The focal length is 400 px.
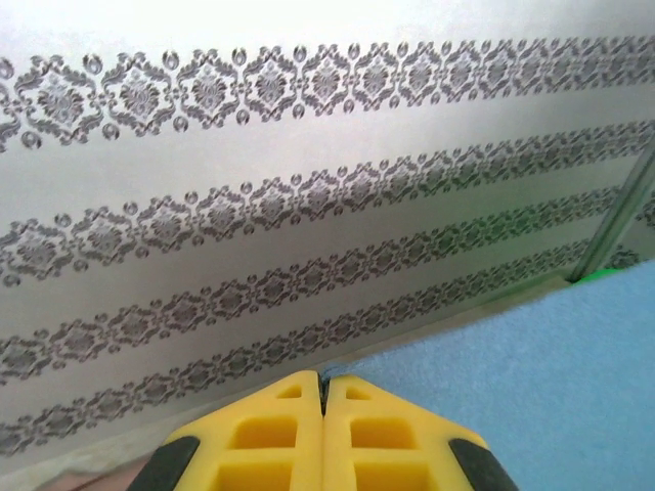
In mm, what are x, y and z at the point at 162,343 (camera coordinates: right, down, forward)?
(-206, 122, 521)

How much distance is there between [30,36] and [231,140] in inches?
6.83

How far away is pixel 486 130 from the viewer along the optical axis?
1.818 feet

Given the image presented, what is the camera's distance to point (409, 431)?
6.9cm

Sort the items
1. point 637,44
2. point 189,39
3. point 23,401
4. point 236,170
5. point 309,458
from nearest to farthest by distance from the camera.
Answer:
point 309,458
point 189,39
point 236,170
point 23,401
point 637,44

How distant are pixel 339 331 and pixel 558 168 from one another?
465 mm

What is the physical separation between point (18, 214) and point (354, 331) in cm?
50.5

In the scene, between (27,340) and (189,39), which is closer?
(189,39)

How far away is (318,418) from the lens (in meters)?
0.070

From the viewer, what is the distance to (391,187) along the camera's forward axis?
539mm

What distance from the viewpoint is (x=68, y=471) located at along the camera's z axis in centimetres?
53.9

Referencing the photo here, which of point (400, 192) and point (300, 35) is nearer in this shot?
point (300, 35)

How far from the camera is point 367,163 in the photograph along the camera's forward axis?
19.56 inches

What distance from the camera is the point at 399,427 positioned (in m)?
0.071

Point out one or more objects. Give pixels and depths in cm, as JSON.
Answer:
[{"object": "wall", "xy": [307, 205], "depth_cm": 49.4}]

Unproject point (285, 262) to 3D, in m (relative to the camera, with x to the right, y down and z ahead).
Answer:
(-0.047, 0.018, 0.533)

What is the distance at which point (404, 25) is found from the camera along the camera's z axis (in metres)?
0.413

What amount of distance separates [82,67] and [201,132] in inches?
4.22
